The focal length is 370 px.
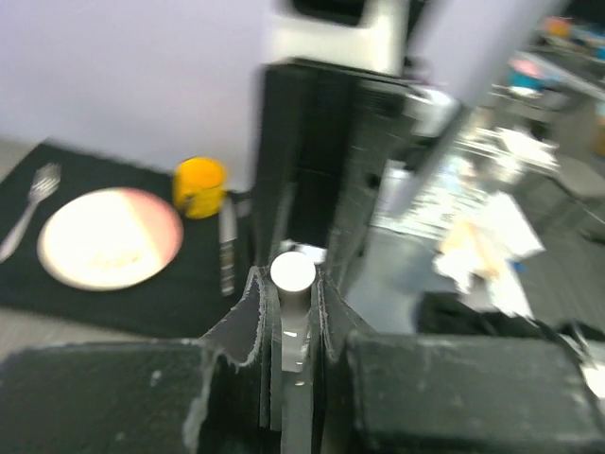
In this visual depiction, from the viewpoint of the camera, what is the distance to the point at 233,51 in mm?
627

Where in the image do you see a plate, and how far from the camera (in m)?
(109, 236), 0.625 m

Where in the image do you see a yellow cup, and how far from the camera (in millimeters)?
(199, 184), 660 millimeters

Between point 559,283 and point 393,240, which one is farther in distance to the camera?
point 559,283

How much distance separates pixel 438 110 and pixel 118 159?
0.622m

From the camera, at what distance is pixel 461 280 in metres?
0.794

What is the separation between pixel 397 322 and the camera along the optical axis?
693 millimetres

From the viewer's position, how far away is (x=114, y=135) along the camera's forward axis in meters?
0.756

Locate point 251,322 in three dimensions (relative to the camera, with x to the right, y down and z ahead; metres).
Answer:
(-0.012, 0.022, 0.088)

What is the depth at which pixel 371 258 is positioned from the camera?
2.559ft

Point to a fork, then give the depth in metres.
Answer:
[39,192], 0.646 metres

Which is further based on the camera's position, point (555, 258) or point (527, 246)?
point (555, 258)

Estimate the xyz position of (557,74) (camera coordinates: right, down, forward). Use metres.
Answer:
(0.510, -0.311, 0.737)

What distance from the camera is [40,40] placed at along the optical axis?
2.045 feet

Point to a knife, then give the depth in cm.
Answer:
[227,248], 68.3 cm

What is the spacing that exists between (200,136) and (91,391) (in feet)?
2.528

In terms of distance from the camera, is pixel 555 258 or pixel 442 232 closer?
pixel 442 232

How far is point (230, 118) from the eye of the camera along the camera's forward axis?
2.361 ft

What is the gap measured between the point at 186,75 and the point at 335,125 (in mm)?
583

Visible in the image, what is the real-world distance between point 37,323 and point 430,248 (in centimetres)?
75.4

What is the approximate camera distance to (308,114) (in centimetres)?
16.9
